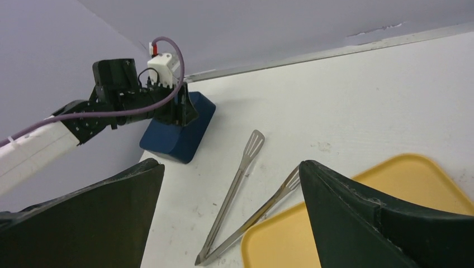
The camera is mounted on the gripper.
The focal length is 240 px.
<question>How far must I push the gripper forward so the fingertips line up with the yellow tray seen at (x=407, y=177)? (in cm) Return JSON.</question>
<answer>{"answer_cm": 7.8}</answer>
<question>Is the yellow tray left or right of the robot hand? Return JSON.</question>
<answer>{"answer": "right"}</answer>
